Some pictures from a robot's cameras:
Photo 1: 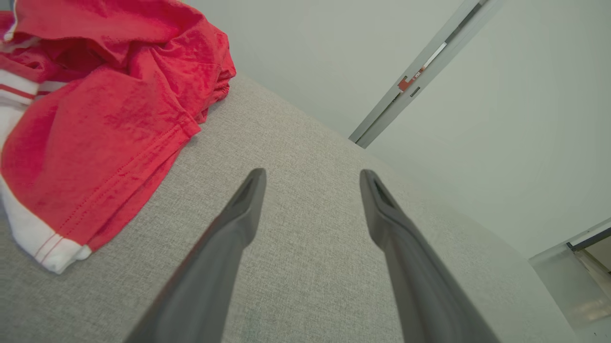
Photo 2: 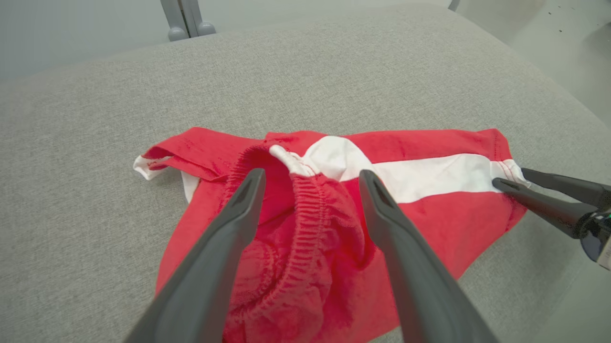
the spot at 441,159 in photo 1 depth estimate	79.5 centimetres
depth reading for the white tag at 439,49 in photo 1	62.3 centimetres
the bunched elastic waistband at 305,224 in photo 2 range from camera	10.5 centimetres
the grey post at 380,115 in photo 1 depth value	74.7 centimetres
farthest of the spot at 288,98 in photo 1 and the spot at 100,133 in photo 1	the spot at 288,98 in photo 1
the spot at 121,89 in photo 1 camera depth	18.0 centimetres
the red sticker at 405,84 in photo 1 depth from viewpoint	68.0 centimetres
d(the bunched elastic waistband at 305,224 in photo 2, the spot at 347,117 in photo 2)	16.8 centimetres
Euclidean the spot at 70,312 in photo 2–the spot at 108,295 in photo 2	2.4 centimetres
